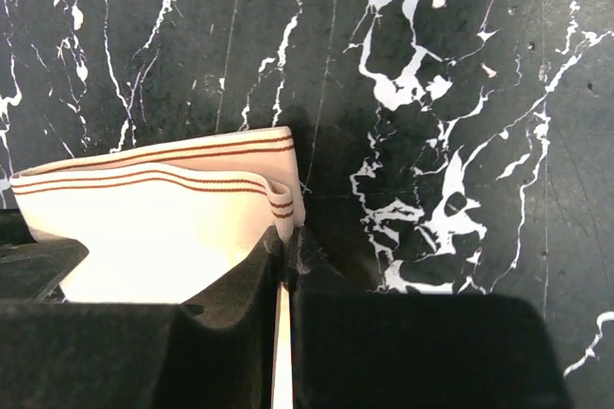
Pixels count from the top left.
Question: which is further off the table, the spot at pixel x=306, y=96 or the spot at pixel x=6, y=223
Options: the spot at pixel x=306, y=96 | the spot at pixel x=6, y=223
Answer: the spot at pixel x=6, y=223

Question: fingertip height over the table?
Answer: 1.9 centimetres.

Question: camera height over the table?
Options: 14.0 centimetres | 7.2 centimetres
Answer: 14.0 centimetres

